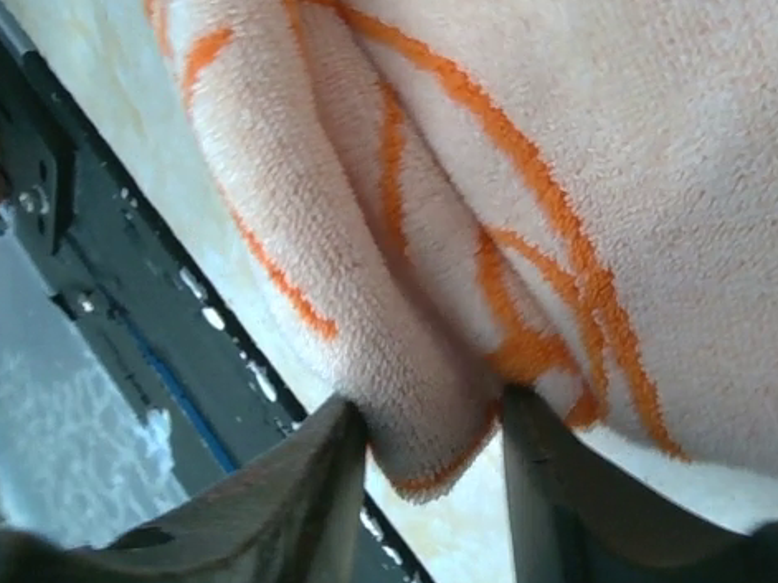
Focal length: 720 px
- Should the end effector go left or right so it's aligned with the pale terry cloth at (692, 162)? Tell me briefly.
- My answer: right.
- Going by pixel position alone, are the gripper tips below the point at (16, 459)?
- No.
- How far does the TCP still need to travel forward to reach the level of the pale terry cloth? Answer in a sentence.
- The pale terry cloth is 0.7 centimetres ahead.
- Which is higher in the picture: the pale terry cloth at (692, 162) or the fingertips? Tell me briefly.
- In the picture, the pale terry cloth at (692, 162) appears higher than the fingertips.
